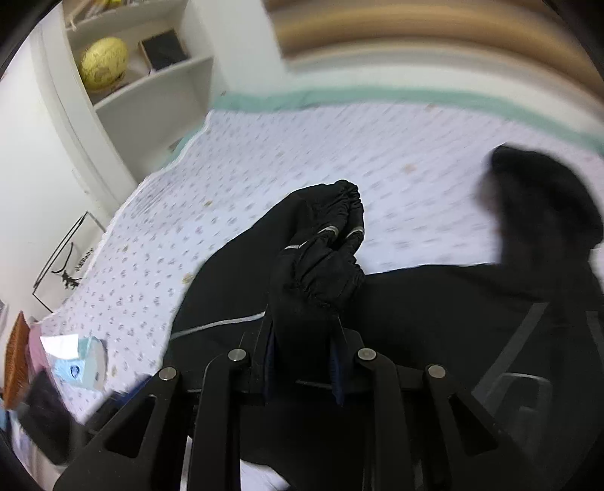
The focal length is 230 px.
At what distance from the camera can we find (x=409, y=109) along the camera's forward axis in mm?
486

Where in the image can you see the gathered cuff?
[328,242]

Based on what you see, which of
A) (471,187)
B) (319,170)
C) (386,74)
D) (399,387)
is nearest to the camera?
(399,387)

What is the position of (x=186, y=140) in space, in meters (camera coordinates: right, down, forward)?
(-0.417, -0.405, 0.700)

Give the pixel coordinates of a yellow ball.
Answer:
(104, 62)

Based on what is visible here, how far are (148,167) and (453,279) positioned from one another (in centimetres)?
98.3

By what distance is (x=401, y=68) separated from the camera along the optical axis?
1.625 feet

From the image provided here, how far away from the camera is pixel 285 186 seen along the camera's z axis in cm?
41.6

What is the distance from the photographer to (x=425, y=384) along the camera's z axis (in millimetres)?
63

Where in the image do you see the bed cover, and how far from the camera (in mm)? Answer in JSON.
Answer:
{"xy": [264, 170], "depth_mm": 500}

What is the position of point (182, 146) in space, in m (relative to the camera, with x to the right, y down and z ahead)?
(-0.422, -0.375, 0.686)

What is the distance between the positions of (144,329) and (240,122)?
0.685 meters

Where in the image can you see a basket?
(16, 362)

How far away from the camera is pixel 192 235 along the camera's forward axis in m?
0.404

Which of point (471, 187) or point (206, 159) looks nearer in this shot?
point (471, 187)

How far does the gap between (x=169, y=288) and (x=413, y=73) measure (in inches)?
33.07

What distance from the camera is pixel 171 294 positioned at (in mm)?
327

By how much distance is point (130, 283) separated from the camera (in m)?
0.368

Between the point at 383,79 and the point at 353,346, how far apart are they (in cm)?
78.6

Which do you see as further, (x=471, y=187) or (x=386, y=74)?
(x=386, y=74)

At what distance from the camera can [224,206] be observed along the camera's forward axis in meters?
0.439
